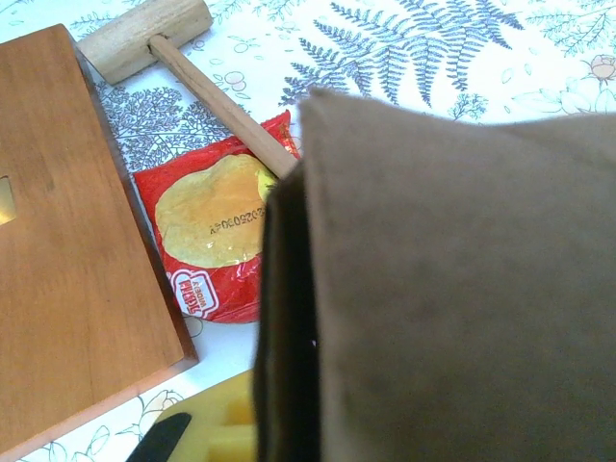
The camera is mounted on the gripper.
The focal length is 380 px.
<question>Give an estimate of the distance between the red packet at <217, 225> and point <466, 47>. [cm] A rough figure will do.</question>
<answer>About 18 cm</answer>
<question>What's the depth of the red packet at <217, 225> in this frame in cm? A rough figure will do.</question>
<answer>About 15 cm</answer>
<question>How much is the distance from the small mallet at <144, 38> to point <162, 392> in cm? A rough figure will do.</question>
<answer>About 18 cm</answer>
<question>From the camera, how far is point <110, 221> in cm? A rough figure will do.</question>
<answer>About 16 cm</answer>
<question>Of the two, point <27, 343> and point <399, 97>, which one is farther back?</question>
<answer>Point <399, 97></answer>
<question>What's the range from the camera to the small mallet at <144, 38> in cm? A rough figure will do.</question>
<answer>About 20 cm</answer>
<question>Out of point <399, 64> and point <162, 392>, which is closer in?</question>
<answer>Point <162, 392></answer>
<question>Estimate how far point <427, 40> lies from point <399, 64> in the physical scene. [cm] A rough figure will do.</question>
<answer>About 3 cm</answer>
